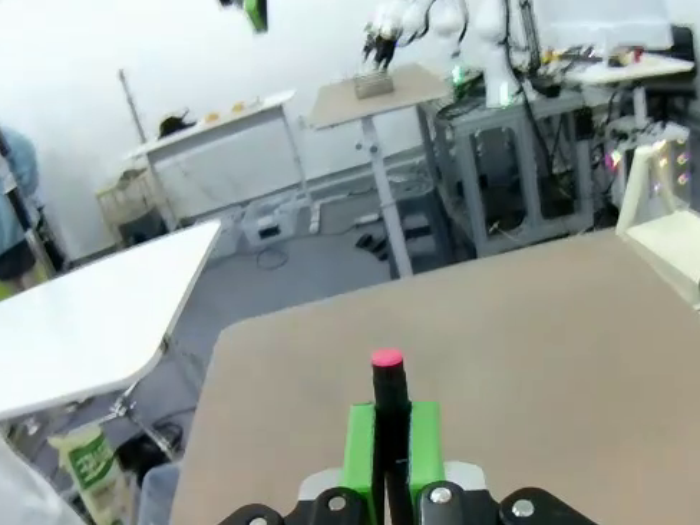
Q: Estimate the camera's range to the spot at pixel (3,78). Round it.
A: 3.3 m
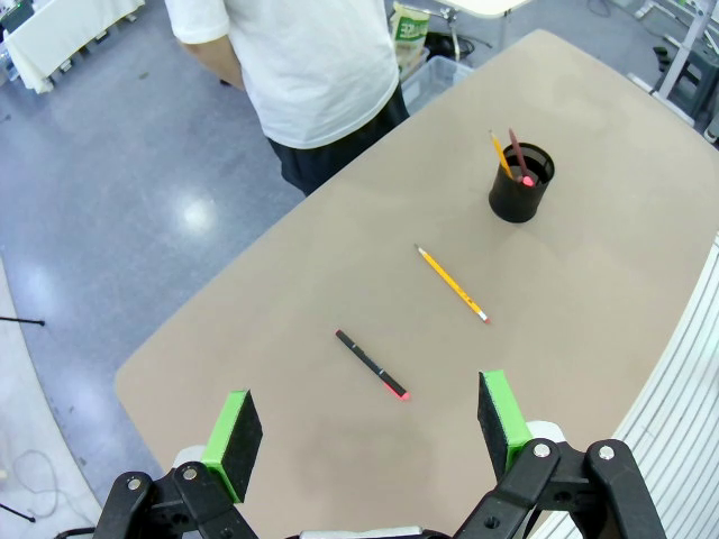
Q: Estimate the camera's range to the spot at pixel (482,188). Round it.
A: 0.6 m
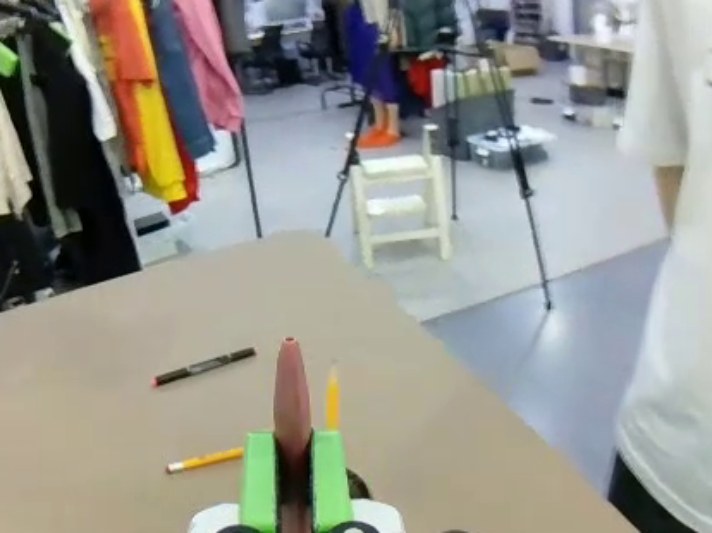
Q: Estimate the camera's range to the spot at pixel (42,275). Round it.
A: 2.9 m
